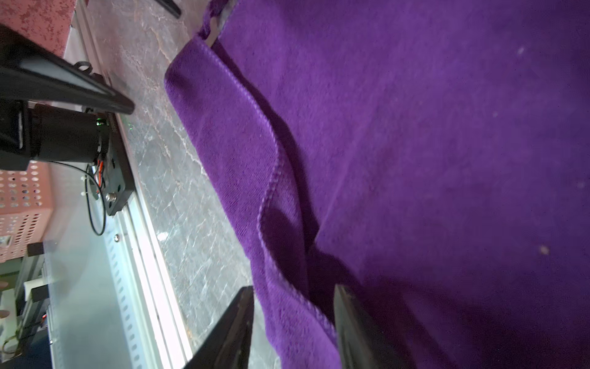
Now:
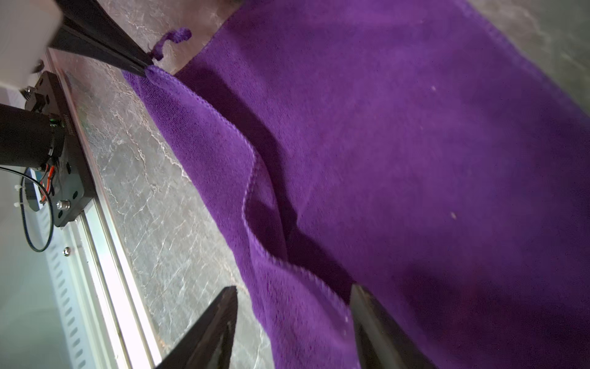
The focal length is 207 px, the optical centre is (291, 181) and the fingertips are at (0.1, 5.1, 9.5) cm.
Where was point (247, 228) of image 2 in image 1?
[262, 241]
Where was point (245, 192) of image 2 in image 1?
[263, 199]
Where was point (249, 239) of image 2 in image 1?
[264, 253]
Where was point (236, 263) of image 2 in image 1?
[252, 274]
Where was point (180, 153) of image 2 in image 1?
[205, 153]
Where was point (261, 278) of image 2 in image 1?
[275, 302]
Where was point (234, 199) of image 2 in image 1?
[253, 205]
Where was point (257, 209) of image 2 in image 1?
[276, 220]
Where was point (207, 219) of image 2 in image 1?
[224, 220]
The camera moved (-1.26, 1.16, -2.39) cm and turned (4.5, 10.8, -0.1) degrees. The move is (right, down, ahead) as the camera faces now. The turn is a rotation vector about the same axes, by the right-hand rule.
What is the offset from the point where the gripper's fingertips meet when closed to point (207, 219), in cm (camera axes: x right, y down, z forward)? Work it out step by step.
Match in image 1: (224, 220)
Lens distortion: small
With the camera's turn undone = (224, 220) rotated by (-4.5, -10.8, 0.1) degrees = (176, 241)
Disparity in x = 176 - 207 = -31 px
Pixels from centre = 176 - 291 = -115 px
Depth = (focal length * move right - pixels from centre * move ahead) / disparity = (207 * (-1.26) - (-115) * (-2.39)) / (-31) = (-260.82 - 274.85) / (-31) = -535.67 / (-31) = 17.3 cm
Right of the camera: about -7.0 cm
Down from the camera: about 2.9 cm
From the fingertips = (right, down, depth) - fingertips = (-7.0, 2.9, 17.3) - (0.1, 5.1, 9.5) = (-7.1, -2.2, 7.8) cm
Is that point where the fingertips would close? no
